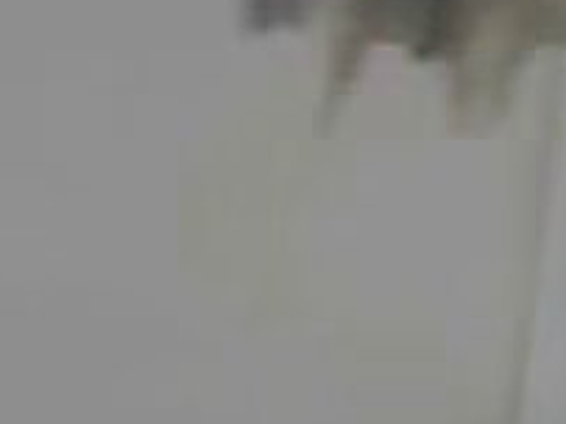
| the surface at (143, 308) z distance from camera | 69.5 cm. |
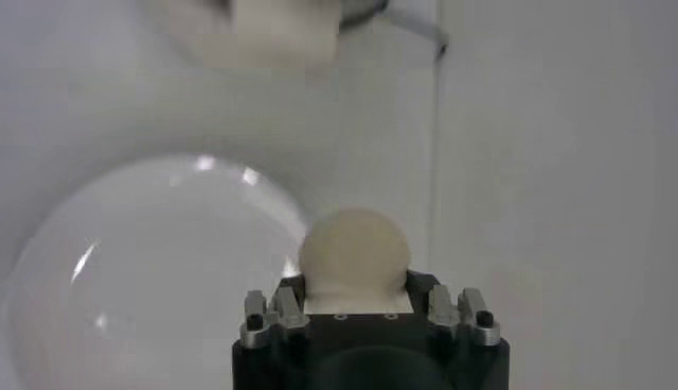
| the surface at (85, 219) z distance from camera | 34.9 cm. |
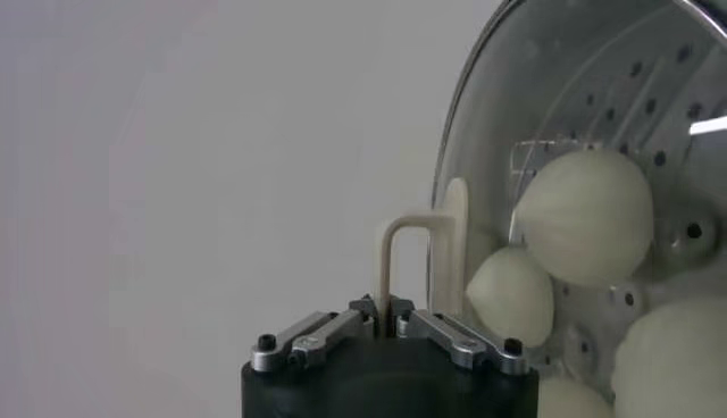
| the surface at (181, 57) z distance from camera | 45.8 cm. |
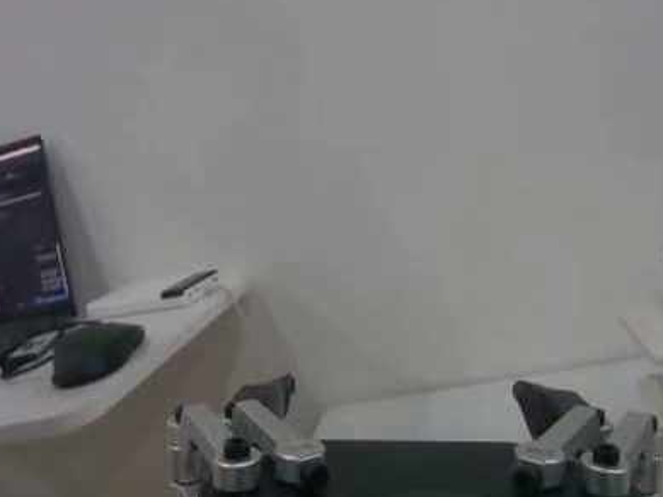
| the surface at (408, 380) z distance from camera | 74.6 cm. |
